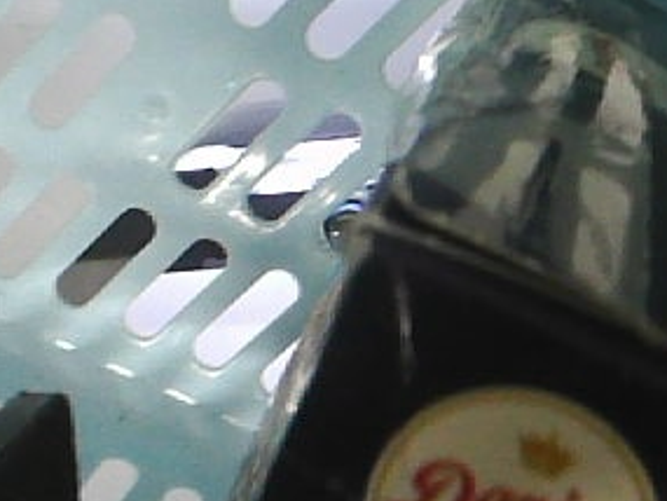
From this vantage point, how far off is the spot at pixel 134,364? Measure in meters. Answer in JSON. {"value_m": 0.295}
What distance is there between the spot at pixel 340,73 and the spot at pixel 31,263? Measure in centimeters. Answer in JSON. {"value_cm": 9.3}
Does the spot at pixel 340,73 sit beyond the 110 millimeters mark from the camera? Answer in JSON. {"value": true}
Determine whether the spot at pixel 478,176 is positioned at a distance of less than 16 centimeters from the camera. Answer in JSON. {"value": true}
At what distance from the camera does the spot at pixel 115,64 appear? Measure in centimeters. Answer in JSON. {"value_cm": 26.1}
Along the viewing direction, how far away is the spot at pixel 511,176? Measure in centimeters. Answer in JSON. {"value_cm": 9.8}
